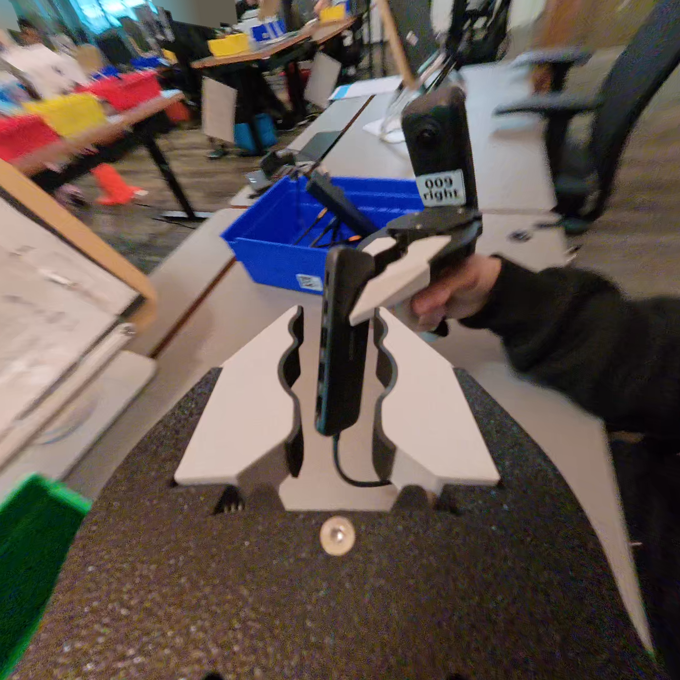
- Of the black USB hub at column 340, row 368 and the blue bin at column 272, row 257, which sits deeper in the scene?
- The blue bin
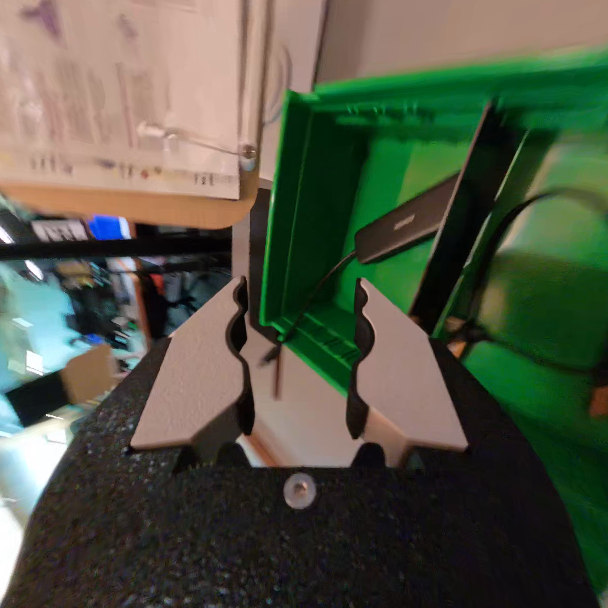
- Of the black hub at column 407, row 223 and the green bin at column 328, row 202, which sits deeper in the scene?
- The green bin
